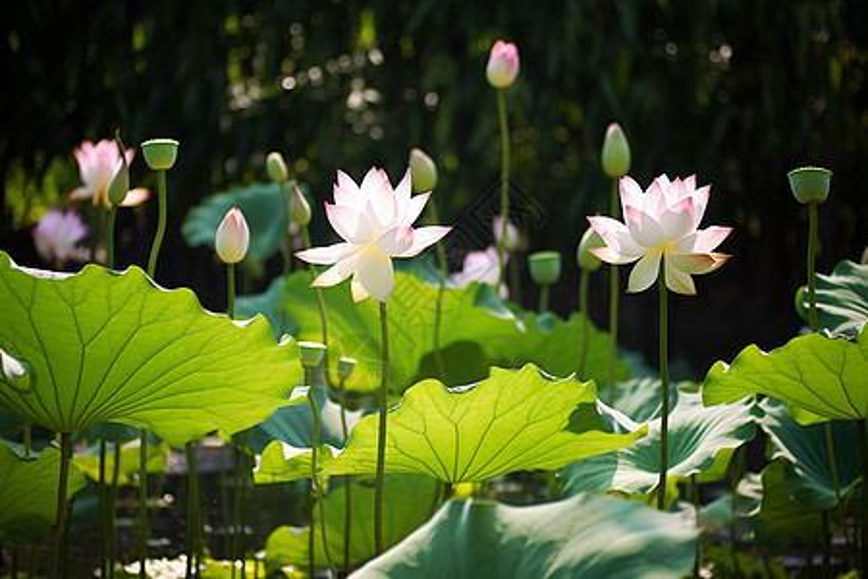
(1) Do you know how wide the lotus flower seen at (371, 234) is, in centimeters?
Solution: 17.1 centimeters.
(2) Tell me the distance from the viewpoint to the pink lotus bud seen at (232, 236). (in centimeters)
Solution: 208.4 centimeters.
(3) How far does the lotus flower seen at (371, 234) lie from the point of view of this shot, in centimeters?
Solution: 188.1 centimeters.
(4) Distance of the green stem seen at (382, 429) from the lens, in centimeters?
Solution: 186.8 centimeters.
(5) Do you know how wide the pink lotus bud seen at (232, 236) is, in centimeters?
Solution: 4.7 centimeters.
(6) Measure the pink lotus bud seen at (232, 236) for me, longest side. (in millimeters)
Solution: 79 millimeters.
